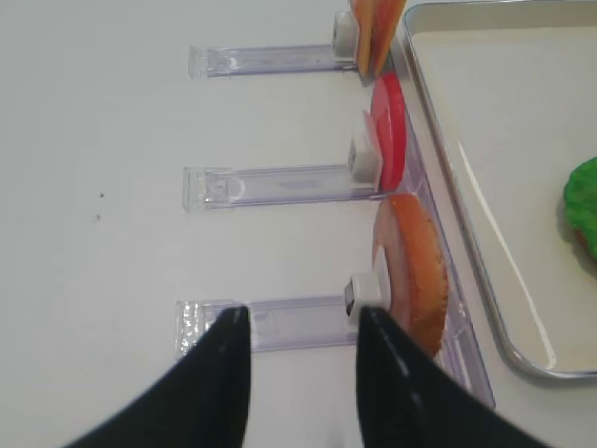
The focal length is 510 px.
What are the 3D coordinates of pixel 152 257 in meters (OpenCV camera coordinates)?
(-0.107, 0.024, 0.379)

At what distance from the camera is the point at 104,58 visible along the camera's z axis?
50.2 cm

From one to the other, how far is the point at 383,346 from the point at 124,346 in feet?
0.93

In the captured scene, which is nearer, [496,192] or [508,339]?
[508,339]

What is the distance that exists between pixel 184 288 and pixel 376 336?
28.0 centimetres

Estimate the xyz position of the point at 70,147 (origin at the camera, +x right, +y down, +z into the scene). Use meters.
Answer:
(-0.194, -0.065, 0.440)

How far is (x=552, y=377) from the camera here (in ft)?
1.00

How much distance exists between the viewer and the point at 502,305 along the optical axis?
33.9cm

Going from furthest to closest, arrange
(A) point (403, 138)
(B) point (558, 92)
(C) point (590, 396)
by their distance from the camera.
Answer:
(B) point (558, 92)
(A) point (403, 138)
(C) point (590, 396)

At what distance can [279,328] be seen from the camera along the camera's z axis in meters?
0.34

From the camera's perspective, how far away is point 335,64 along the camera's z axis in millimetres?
490

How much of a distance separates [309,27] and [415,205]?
322 mm

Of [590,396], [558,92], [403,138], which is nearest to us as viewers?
[590,396]

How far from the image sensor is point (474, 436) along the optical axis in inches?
2.72

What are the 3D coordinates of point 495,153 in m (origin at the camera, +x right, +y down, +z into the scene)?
(0.159, -0.057, 0.415)

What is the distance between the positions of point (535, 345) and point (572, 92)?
244 millimetres

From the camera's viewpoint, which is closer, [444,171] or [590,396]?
[590,396]

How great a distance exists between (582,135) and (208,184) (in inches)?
12.05

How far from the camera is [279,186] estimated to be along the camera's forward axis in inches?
16.14

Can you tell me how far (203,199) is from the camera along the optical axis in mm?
406

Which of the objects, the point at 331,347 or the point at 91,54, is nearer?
the point at 331,347

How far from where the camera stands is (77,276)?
37.4cm

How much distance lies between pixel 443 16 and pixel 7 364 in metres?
0.47
